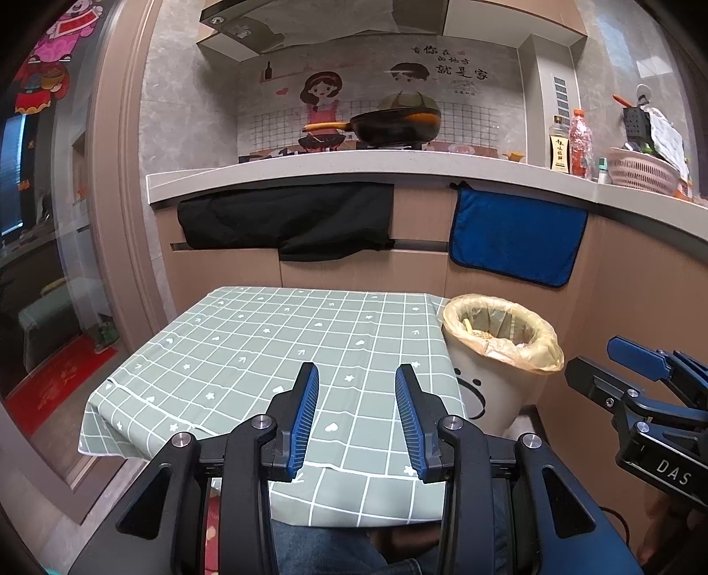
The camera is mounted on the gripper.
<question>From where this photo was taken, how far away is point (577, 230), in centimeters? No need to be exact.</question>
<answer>Roughly 51 cm.</answer>
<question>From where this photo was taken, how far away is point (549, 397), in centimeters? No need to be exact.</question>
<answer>Roughly 69 cm.</answer>
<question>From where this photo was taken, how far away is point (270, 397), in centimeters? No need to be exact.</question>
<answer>Roughly 35 cm.</answer>
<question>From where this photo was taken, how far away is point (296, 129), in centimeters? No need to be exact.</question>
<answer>Roughly 106 cm.</answer>
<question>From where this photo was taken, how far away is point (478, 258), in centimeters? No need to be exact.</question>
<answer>Roughly 60 cm.</answer>
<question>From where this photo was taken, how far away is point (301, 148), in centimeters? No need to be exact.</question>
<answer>Roughly 109 cm.</answer>
